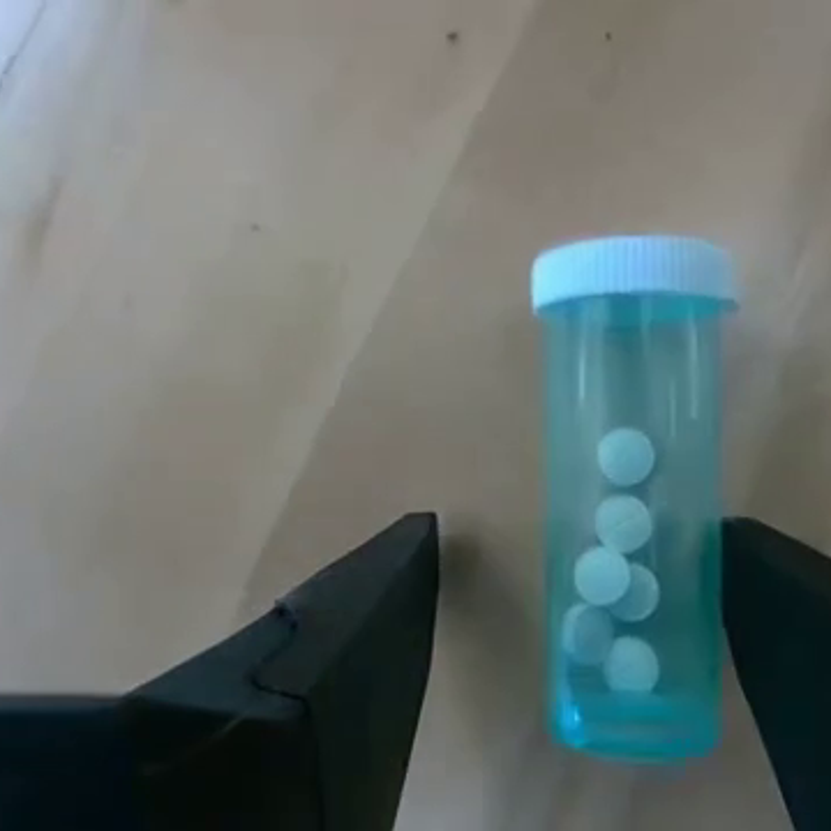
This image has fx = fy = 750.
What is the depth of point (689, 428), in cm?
10.1
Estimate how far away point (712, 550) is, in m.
0.103
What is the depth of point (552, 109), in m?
0.116
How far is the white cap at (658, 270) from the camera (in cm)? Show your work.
Real size: about 2.6 cm
Endpoints: (531, 275), (729, 268)
Apparent size = sqrt((729 - 531)^2 + (275 - 268)^2) = 198 px
Depth = focal length * real size / apparent size = 750 * 2.6 / 198 = 9.8 cm
